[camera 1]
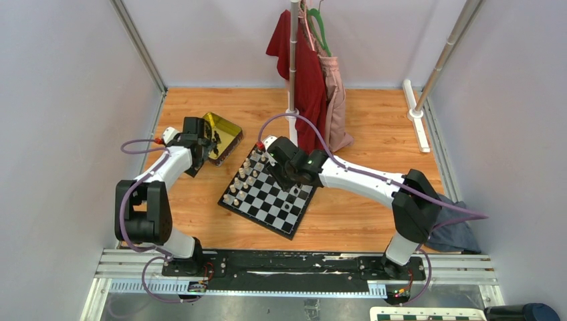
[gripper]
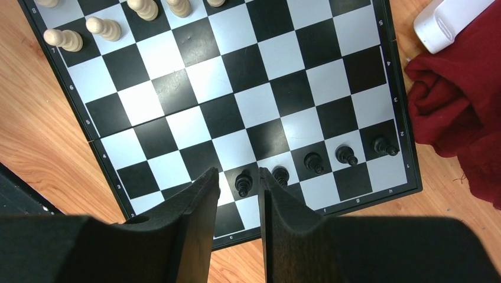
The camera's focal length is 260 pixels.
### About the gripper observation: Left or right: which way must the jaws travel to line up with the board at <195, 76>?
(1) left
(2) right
(1) left

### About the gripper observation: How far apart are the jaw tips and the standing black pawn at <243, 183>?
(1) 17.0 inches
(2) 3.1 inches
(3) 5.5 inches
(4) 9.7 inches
(2) 3.1 inches

